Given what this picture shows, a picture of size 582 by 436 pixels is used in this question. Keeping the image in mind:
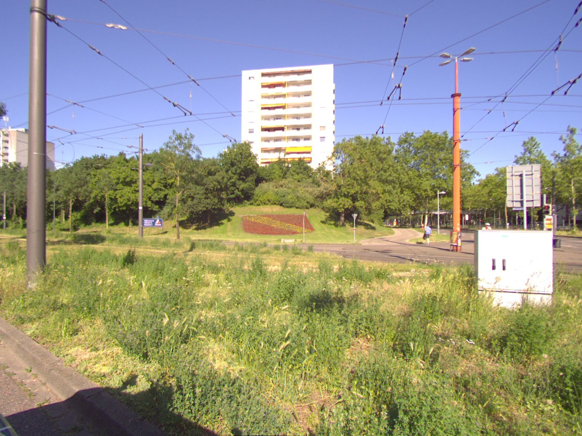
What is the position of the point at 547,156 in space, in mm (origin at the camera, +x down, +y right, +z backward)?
(-8719, 37364, -56313)

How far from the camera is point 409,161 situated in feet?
243

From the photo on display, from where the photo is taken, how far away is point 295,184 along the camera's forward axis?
182ft

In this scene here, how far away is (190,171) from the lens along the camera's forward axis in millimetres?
23894

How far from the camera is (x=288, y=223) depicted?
156 ft

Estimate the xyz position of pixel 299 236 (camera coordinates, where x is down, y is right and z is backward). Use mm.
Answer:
(2076, 911, -42111)

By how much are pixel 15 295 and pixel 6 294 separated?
251 mm

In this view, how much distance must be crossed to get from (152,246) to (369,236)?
3222 centimetres

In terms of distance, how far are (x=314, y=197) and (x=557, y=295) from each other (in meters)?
47.3

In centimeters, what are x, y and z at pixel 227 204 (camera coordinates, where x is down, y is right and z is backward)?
(-202, -968, -5426)

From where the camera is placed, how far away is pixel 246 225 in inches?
1850

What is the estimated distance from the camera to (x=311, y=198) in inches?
2112

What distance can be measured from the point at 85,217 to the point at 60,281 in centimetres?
7052

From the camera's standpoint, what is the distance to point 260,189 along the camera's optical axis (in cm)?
5526

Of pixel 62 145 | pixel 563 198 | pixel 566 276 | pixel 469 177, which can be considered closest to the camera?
pixel 566 276

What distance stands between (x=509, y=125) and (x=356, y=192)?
97.2ft

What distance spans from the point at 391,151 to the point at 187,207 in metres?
47.9

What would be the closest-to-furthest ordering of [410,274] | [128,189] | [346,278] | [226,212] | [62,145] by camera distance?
[346,278] < [410,274] < [62,145] < [226,212] < [128,189]

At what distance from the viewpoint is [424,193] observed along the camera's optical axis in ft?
230

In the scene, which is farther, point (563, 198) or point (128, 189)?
point (563, 198)

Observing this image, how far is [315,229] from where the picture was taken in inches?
1841

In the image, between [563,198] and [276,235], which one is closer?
[276,235]

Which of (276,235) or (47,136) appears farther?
(276,235)
